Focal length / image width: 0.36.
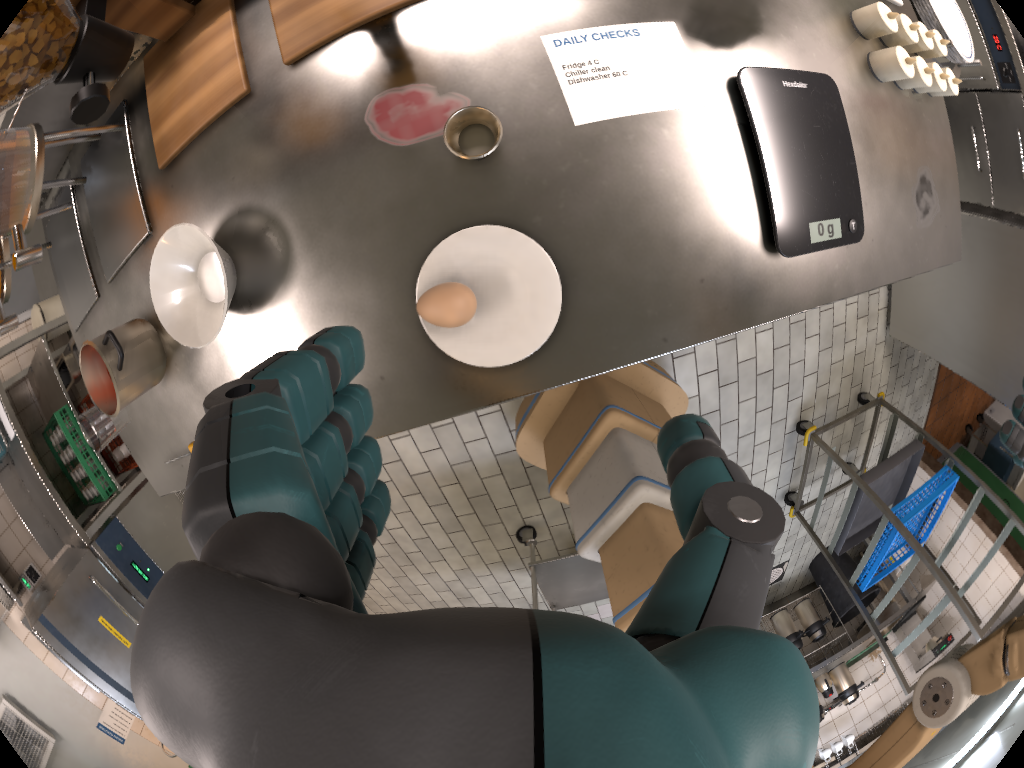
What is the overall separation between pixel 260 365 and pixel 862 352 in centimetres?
228.0

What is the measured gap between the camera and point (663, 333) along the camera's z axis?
14.87 inches

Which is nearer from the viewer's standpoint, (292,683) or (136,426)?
(292,683)

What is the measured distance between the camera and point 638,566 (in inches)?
25.40

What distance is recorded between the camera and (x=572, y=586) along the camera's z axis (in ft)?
5.127

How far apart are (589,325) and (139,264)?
623 millimetres

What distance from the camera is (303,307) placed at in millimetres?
362

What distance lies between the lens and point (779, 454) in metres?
1.580

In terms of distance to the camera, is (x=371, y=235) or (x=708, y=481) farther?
(x=371, y=235)

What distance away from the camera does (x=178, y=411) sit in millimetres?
421

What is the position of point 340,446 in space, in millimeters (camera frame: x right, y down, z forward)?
(-65, 24, 129)

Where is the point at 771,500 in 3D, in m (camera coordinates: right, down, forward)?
(0.089, 0.040, 0.102)

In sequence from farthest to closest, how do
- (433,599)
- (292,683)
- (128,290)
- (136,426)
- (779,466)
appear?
(433,599), (779,466), (136,426), (128,290), (292,683)

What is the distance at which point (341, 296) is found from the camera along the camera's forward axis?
0.358m

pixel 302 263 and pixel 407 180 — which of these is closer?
pixel 407 180

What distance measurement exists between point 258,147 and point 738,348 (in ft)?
5.269

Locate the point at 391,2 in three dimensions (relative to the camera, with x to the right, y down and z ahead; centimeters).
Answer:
(-11.8, -37.4, 21.2)

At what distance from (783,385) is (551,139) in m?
1.670

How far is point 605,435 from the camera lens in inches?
36.98

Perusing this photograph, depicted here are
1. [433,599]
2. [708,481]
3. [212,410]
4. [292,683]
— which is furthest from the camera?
[433,599]

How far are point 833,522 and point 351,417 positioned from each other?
3.177m

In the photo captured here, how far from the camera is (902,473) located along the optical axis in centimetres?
109.8

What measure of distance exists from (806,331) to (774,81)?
148.8 cm
